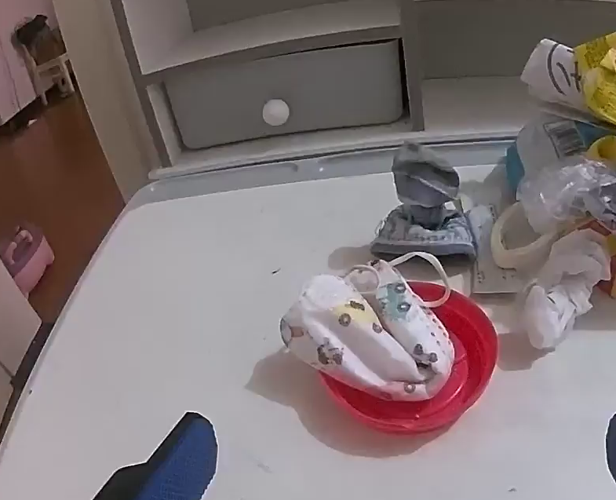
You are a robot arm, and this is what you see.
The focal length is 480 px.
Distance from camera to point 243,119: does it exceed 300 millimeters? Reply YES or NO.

YES

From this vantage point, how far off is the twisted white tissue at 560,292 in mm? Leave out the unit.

217

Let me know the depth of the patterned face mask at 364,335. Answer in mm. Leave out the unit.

211

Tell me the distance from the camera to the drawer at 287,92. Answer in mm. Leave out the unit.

439

